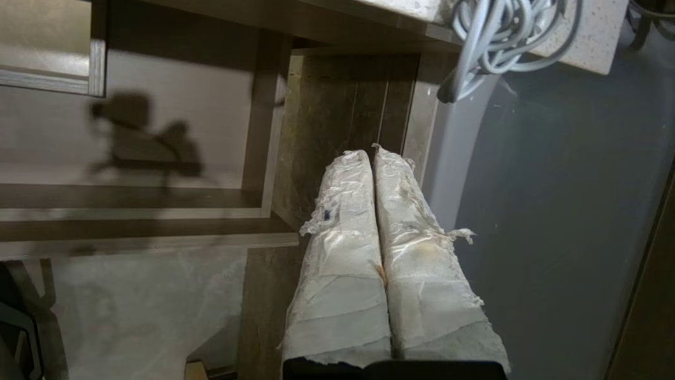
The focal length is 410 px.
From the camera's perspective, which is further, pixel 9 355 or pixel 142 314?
pixel 142 314

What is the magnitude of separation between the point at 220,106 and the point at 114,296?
1.876 feet

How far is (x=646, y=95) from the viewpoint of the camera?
903 millimetres

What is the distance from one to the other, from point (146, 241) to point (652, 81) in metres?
1.040

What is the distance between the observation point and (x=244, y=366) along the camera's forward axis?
1.130 metres

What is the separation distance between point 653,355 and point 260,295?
1.016m

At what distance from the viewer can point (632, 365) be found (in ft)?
3.547

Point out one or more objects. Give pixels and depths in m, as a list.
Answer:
- drawer (85, 212): 0.583 m

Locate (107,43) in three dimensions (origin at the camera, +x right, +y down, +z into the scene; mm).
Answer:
(-330, -211, 583)

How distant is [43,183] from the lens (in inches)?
25.49

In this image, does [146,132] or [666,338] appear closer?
[146,132]

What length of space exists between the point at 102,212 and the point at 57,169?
13.9cm

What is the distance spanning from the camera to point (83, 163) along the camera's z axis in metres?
0.669

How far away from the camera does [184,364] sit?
3.681 feet

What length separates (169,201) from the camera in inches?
26.49

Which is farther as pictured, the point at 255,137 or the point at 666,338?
the point at 666,338

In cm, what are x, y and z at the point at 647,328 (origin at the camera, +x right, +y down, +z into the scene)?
(80.2, 35.9, 105.6)

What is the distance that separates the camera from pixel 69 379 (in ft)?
3.198
